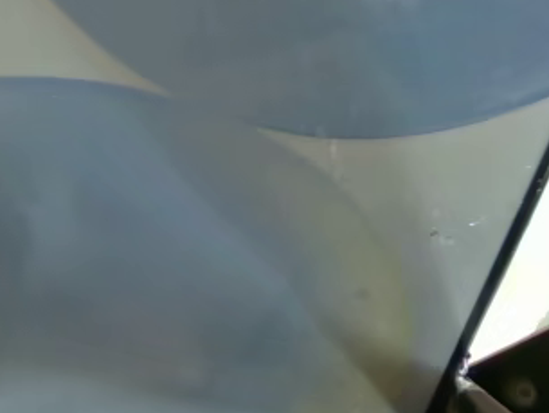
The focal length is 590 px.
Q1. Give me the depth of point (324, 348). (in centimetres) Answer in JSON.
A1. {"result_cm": 8.4}

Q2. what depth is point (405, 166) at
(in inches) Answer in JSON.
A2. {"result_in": 2.8}

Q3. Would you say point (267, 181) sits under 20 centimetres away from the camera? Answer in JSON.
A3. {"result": true}

